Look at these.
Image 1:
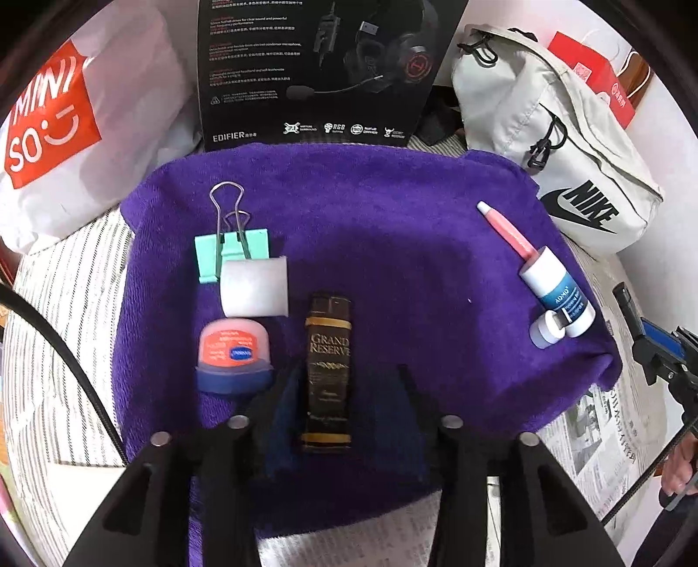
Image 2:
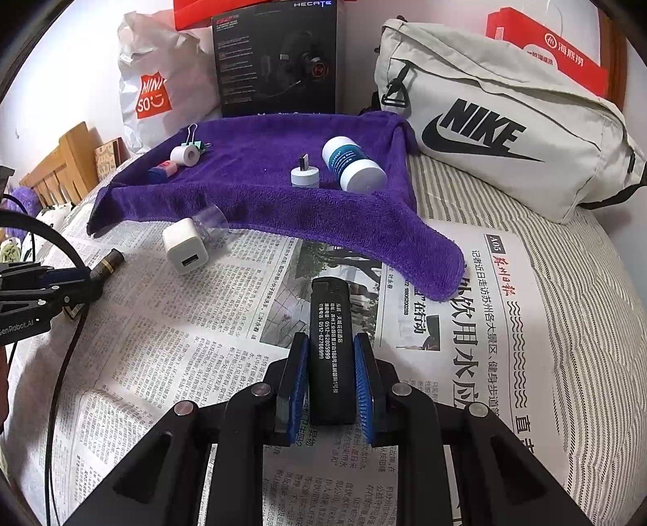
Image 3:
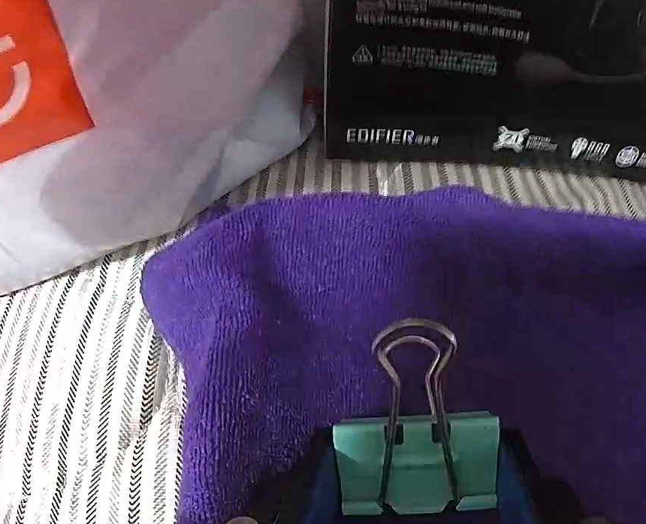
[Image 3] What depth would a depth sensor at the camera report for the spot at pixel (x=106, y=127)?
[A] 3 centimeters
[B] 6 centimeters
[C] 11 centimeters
C
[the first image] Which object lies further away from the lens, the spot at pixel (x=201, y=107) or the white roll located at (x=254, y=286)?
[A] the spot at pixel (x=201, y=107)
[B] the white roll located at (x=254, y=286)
A
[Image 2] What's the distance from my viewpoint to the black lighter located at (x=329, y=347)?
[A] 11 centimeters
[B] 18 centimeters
A
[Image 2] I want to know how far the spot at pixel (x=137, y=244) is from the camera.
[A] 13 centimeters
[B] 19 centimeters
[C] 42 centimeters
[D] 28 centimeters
B
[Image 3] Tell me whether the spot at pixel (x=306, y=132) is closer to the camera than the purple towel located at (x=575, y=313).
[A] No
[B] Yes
A
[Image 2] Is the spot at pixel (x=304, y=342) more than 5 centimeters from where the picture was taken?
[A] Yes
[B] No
A
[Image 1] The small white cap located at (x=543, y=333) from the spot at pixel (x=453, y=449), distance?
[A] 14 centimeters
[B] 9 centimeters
A
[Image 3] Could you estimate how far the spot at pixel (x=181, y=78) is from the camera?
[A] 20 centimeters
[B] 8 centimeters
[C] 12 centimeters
C
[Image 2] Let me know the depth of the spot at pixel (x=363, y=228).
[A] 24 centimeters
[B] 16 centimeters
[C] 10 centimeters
B
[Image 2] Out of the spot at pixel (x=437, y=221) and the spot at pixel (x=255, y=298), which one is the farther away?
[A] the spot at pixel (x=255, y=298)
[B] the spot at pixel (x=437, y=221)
B
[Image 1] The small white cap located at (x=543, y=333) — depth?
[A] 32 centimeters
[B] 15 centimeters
B
